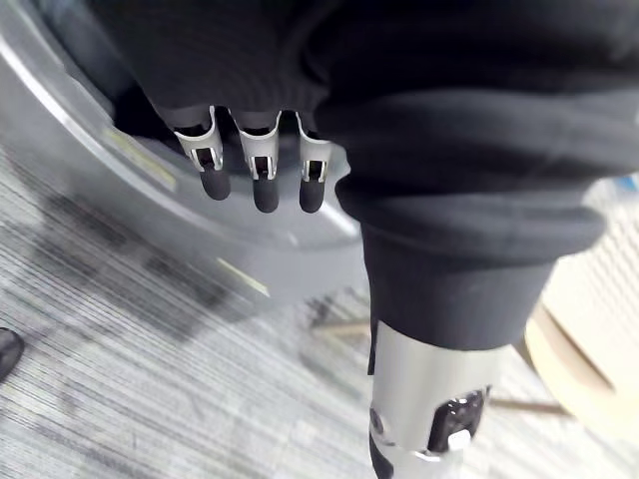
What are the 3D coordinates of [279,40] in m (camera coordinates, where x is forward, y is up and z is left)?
(0.061, 0.042, 0.010)

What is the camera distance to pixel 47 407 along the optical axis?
432mm

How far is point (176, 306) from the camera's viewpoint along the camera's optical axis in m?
0.540

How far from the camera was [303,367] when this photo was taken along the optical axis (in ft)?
2.035

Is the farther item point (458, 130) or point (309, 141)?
point (309, 141)

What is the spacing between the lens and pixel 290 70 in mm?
67

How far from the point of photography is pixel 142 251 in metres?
0.536

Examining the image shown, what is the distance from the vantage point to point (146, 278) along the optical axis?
1.735ft

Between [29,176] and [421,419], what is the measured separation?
26.36 inches

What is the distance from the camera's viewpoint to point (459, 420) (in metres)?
0.078

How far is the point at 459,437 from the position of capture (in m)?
0.085

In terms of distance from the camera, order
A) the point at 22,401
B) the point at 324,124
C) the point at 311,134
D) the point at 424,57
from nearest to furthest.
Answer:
the point at 424,57, the point at 324,124, the point at 311,134, the point at 22,401

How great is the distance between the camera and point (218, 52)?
0.227 feet

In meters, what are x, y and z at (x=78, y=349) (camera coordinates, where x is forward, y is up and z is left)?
(0.463, -0.154, 0.381)

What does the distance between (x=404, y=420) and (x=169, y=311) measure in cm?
54.3

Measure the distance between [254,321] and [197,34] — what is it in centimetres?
57.5

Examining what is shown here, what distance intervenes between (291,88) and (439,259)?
0.172 feet

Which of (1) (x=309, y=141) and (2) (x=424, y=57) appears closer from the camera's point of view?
(2) (x=424, y=57)

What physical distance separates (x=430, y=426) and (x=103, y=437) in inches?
22.52

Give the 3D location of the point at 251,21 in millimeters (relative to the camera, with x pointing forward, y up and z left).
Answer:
(61, 45, 15)

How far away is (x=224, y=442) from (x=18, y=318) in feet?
1.209

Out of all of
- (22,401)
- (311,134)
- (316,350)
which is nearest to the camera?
(311,134)

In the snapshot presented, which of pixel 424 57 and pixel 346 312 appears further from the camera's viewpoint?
pixel 346 312
